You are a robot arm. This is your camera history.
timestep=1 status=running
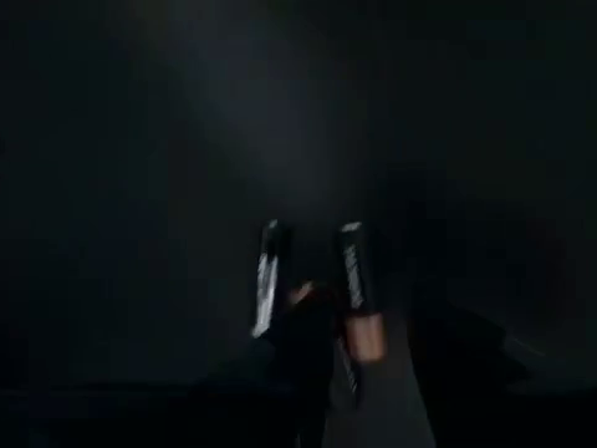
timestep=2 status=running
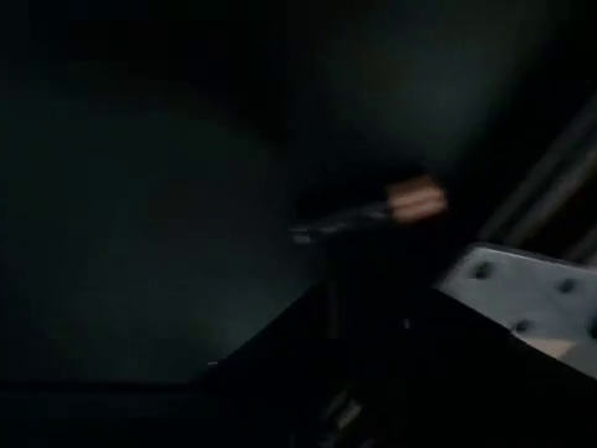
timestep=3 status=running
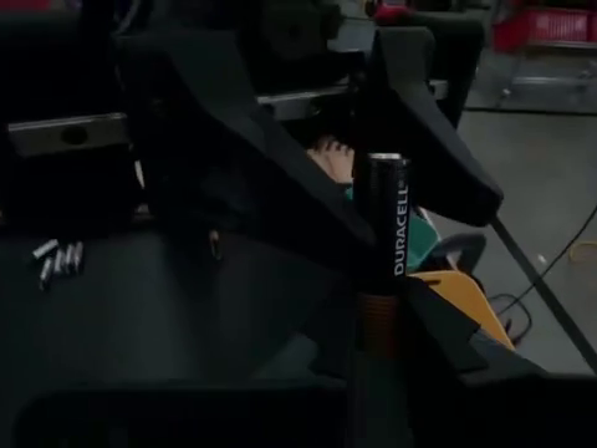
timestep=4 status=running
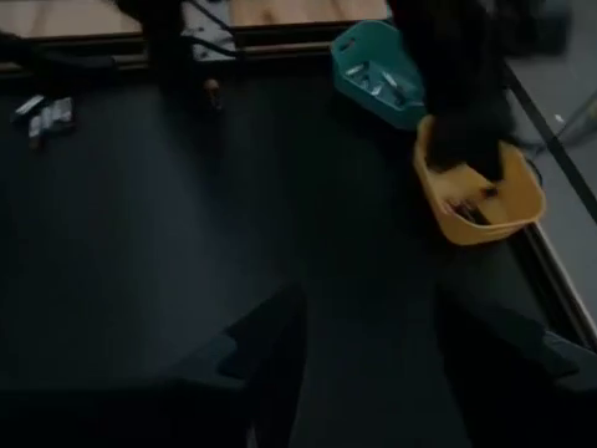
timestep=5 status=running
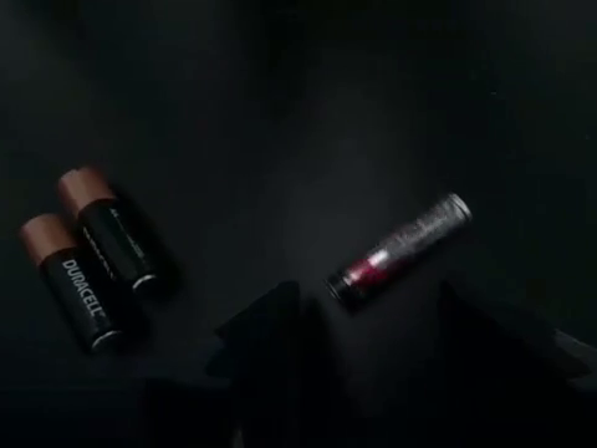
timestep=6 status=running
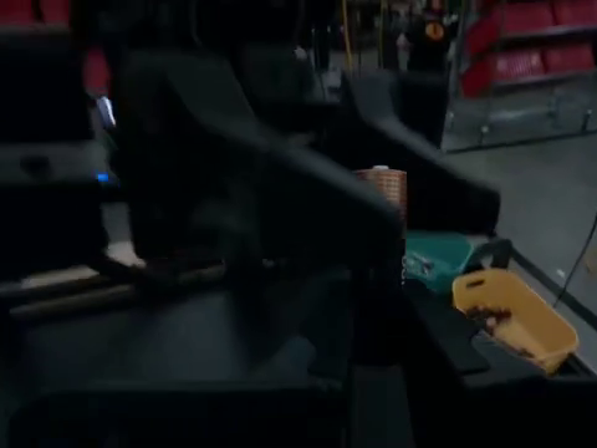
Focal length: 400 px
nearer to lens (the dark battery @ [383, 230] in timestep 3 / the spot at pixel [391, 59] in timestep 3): the dark battery @ [383, 230] in timestep 3
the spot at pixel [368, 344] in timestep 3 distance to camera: 9.4 cm
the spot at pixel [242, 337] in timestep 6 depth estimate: 57.3 cm
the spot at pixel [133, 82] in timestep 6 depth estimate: 11.1 cm
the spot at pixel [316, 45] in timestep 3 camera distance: 15.2 cm
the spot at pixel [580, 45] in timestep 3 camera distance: 300.1 cm
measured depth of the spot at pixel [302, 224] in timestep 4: 44.4 cm
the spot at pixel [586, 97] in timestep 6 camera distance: 347.2 cm
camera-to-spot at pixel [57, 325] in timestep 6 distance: 61.5 cm
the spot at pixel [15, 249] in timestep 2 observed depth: 13.3 cm
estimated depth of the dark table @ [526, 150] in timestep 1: 14.0 cm
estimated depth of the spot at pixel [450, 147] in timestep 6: 326.6 cm
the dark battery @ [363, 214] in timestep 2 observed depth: 14.0 cm
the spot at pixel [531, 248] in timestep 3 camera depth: 192.8 cm
